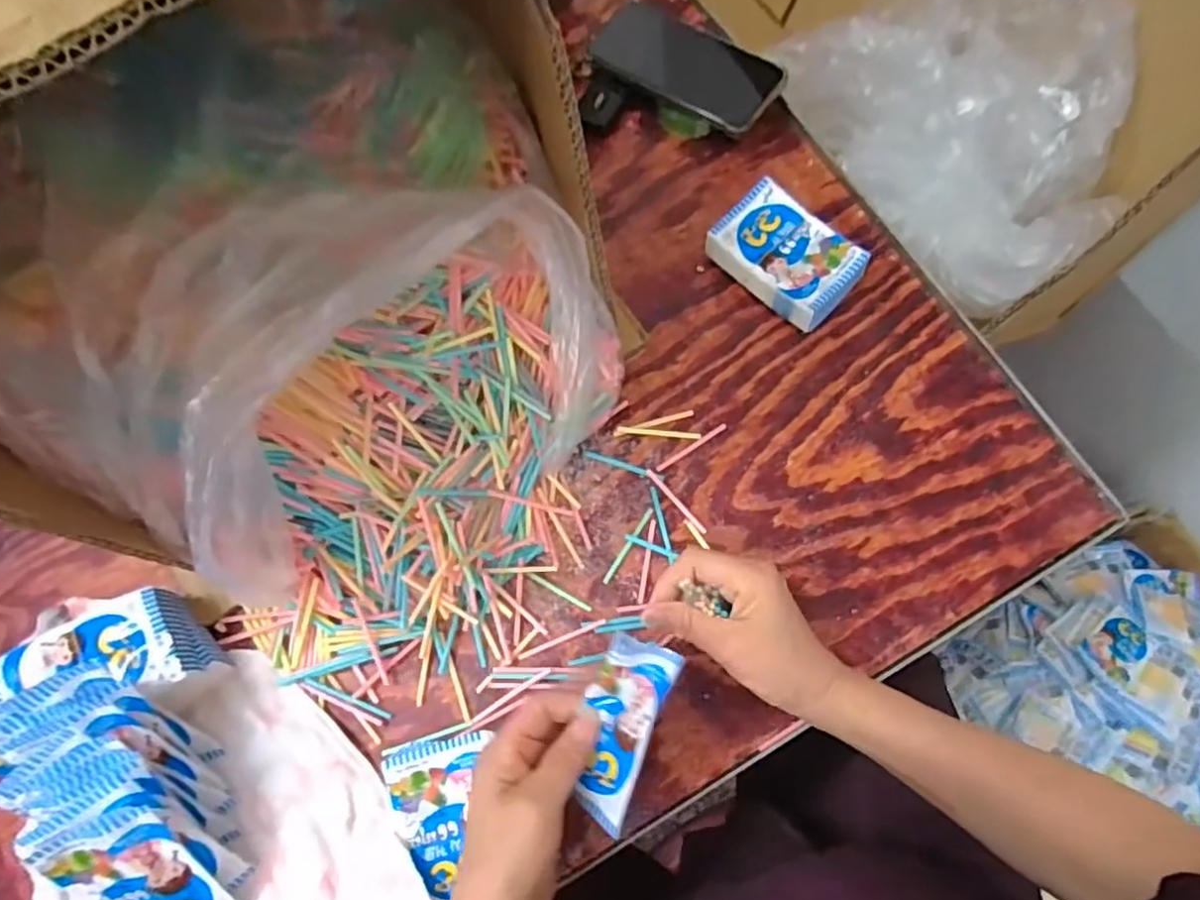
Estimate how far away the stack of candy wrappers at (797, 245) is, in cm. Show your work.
Edge pixels: (728, 212), (844, 299)
Physical span ≈ 11.3 cm
Apparent span = sqrt((844 - 728)^2 + (299 - 212)^2) = 145 px
Focal length ≈ 650 px
Depth = focal length * physical span / apparent span = 650 * 11.3 / 145 = 50.7 cm
